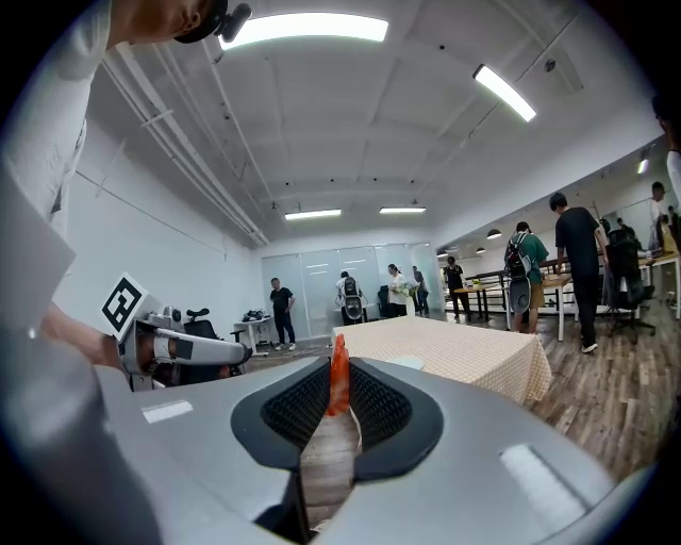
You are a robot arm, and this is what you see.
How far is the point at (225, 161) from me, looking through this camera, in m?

Around 2.17 m.

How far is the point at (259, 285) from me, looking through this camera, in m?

Around 3.91 m.

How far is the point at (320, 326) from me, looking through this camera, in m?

Around 4.03 m.

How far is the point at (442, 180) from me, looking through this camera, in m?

Around 3.55 m.

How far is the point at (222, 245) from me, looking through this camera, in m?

Around 2.72 m.

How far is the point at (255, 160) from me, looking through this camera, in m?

Around 2.41 m.

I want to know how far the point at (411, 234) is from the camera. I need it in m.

Around 4.73 m.

